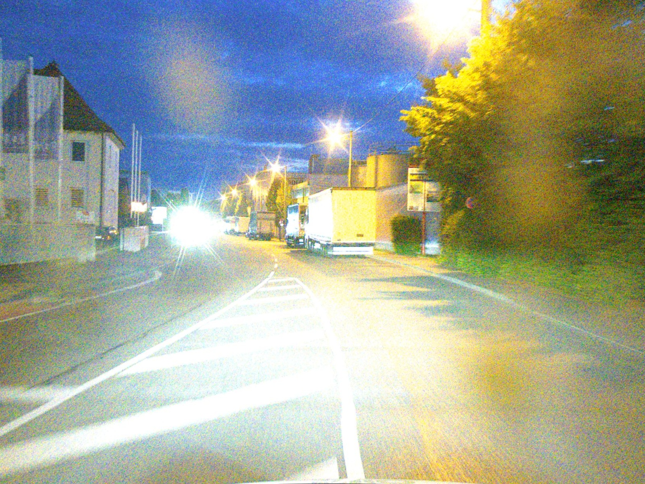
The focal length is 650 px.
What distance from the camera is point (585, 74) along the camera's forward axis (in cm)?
1232

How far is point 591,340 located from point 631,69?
5.45m

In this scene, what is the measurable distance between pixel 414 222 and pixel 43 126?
22.5m

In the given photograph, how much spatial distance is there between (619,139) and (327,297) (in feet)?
23.8

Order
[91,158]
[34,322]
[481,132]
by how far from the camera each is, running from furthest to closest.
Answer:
[91,158], [481,132], [34,322]

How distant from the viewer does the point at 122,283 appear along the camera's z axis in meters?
19.8

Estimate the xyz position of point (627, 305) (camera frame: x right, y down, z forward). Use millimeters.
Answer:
(6126, 1213, 13026)

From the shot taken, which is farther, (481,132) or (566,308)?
(481,132)

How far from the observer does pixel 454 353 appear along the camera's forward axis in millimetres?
8500

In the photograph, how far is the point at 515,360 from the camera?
26.7 ft

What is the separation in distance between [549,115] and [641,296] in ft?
13.3

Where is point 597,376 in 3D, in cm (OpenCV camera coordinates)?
(305, 142, 720)

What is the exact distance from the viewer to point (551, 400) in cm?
614

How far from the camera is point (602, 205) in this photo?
45.2ft

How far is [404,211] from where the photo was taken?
142 feet

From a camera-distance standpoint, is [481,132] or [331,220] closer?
[481,132]

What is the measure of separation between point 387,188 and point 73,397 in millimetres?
42113

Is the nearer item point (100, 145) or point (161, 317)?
point (161, 317)

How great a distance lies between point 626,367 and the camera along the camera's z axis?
304 inches

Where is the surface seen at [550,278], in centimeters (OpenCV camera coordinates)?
(598, 90, 1701)

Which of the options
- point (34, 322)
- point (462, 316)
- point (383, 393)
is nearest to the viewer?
point (383, 393)

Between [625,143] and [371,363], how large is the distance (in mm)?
8634

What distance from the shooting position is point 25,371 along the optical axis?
7.29 meters
